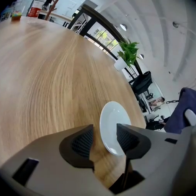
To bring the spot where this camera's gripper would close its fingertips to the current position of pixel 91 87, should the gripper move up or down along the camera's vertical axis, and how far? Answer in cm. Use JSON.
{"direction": "up", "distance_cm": 8.0}

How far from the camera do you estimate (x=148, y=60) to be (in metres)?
3.286

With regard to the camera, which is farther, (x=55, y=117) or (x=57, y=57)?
(x=57, y=57)

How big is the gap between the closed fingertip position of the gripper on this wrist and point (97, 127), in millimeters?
26

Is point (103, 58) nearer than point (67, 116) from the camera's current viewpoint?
No

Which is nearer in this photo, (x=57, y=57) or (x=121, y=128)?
(x=121, y=128)

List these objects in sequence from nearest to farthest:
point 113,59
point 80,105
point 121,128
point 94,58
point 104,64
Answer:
point 121,128, point 80,105, point 94,58, point 104,64, point 113,59

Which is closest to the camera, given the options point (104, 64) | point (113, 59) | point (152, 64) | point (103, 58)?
point (104, 64)

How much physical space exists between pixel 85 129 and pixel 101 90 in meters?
0.130

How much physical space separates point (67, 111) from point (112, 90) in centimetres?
18.8

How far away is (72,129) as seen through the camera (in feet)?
0.235

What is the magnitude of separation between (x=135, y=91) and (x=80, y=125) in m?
1.256

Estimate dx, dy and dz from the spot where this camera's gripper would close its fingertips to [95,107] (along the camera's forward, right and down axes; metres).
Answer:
(0.029, -0.026, -0.029)

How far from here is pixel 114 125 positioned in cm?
13.4

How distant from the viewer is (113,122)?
0.136 m

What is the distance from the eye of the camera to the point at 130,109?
272 millimetres

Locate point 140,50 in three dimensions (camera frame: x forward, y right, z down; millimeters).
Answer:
(3424, 3669, -4217)

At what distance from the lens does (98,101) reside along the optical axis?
0.151 m

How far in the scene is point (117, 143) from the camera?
127 mm

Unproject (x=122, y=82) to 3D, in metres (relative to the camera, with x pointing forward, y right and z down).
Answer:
(0.379, 0.171, -0.108)

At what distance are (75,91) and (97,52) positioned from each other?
1.240ft

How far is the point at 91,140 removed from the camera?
0.090 m

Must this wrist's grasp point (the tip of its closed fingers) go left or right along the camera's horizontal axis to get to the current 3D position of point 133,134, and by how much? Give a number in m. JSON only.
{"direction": "right", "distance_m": 0.018}

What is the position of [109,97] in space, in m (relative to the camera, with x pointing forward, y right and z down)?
(0.194, 0.041, -0.001)

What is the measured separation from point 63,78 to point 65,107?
6.2 centimetres

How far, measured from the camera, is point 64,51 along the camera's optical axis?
0.143 meters

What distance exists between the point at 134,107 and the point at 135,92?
0.925 metres
